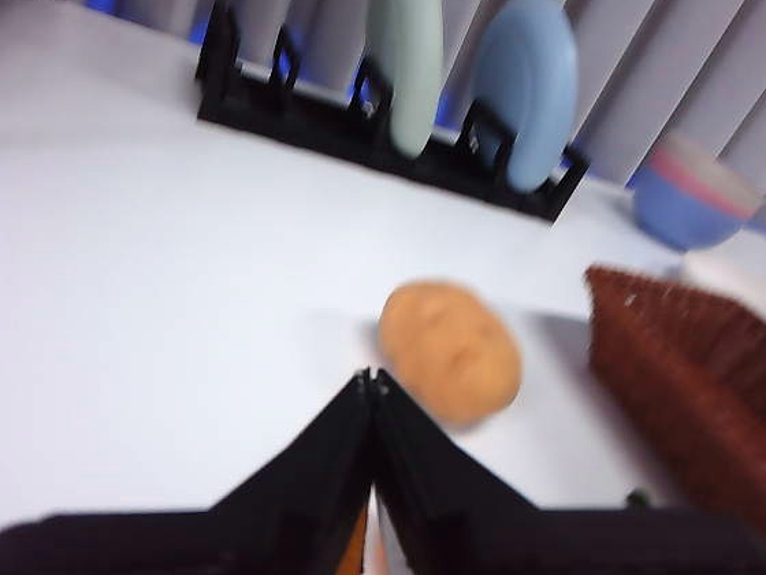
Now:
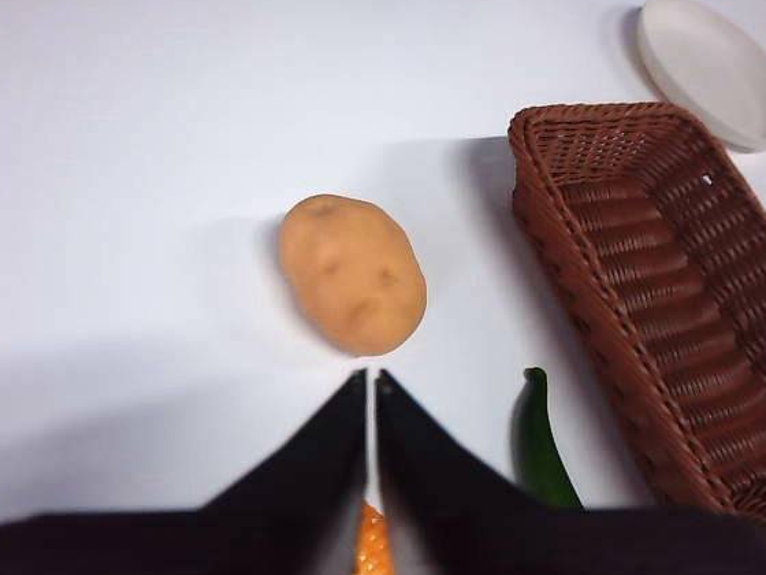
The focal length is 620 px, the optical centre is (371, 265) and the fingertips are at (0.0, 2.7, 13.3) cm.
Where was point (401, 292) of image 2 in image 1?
[500, 348]
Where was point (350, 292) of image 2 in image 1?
[453, 338]
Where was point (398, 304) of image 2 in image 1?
[498, 356]
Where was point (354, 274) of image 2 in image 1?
[456, 324]
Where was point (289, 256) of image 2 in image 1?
[392, 323]
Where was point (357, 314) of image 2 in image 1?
[459, 358]
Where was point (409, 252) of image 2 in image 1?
[504, 328]
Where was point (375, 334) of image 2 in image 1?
[476, 380]
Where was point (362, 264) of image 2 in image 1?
[463, 317]
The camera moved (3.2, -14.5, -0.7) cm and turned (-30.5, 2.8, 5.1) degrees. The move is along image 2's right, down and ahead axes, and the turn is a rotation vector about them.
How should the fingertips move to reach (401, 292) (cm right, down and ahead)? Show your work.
Same point in image 1: (500, 348)
Lens distortion: small
Without the rotation = (500, 348) rotated by (30.5, -2.8, -5.1) degrees = (469, -7)
Parallax in y = -7 - 292 = -299 px
Pixels from centre = -7 - 265 = -272 px
Depth = (focal length * move down - pixels from centre * move ahead) / parallax = (620 * (-14.5) - (-272) * (-0.7)) / (-299) = (-8990 - 190.4) / (-299) = -9180.4 / (-299) = 30.7 cm
Right of the camera = (x - centre x) * depth / focal length = (401 - 371) * 30.7 / 620 = 1.5 cm
Down from the camera = (y - centre y) * depth / focal length = (292 - 265) * 30.7 / 620 = 1.3 cm
From the fingertips = (right, down, depth) - fingertips = (1.5, 1.3, 30.7) - (0.0, 2.7, 13.3) = (1.5, -1.4, 17.4) cm
Is that point where the fingertips would close? no
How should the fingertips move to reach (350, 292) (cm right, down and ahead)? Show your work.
Same point in image 1: (453, 338)
Lens distortion: small
Without the rotation = (453, 338) rotated by (30.5, -2.8, -5.1) degrees = (418, -15)
Parallax in y = -15 - 292 = -307 px
Pixels from centre = -15 - 265 = -280 px
Depth = (focal length * move down - pixels from centre * move ahead) / parallax = (620 * (-14.5) - (-280) * (-0.7)) / (-307) = (-8990 - 196) / (-307) = -9186 / (-307) = 29.9 cm
Right of the camera = (x - centre x) * depth / focal length = (350 - 371) * 29.9 / 620 = -1.0 cm
Down from the camera = (y - centre y) * depth / focal length = (292 - 265) * 29.9 / 620 = 1.3 cm
From the fingertips = (right, down, depth) - fingertips = (-1.0, 1.3, 29.9) - (0.0, 2.7, 13.3) = (-1.0, -1.4, 16.6) cm
Is that point where the fingertips would close? no
